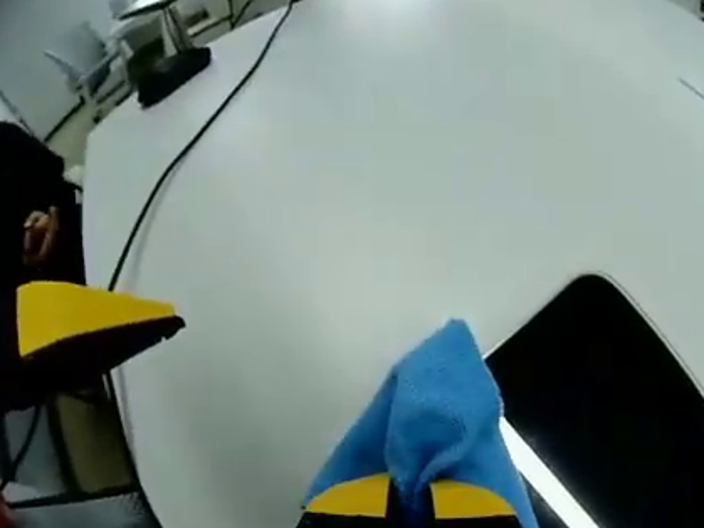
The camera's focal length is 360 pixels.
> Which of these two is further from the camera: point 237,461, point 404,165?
Point 404,165.
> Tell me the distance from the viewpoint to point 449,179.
188 millimetres.
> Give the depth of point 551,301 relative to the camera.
139 millimetres.
